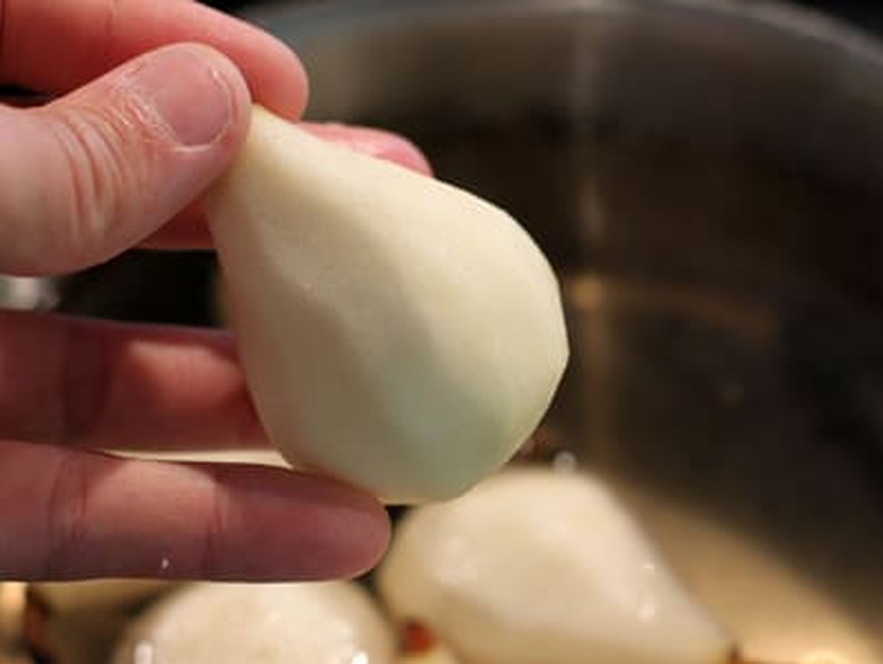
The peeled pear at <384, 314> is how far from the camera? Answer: ~300 millimetres
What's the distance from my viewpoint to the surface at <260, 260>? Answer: ~298 millimetres
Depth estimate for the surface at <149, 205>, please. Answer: ~292 millimetres
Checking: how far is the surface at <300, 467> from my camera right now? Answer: ~320 millimetres
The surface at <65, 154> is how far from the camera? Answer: ~279 millimetres
